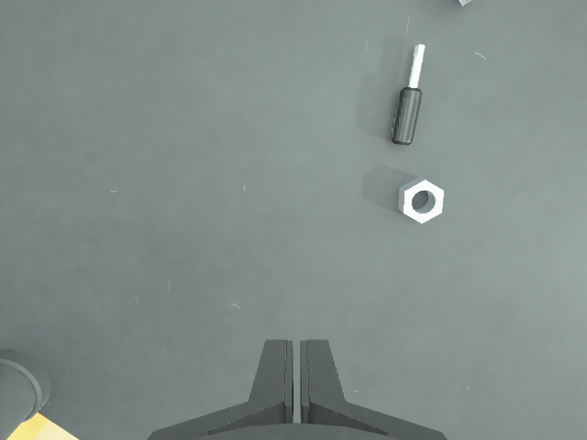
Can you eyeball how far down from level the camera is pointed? 75 degrees
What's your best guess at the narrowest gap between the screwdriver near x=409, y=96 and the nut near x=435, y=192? 3.7cm
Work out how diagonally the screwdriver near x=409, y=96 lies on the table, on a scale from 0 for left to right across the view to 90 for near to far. 83 degrees
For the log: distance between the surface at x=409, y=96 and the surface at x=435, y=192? 9.7cm
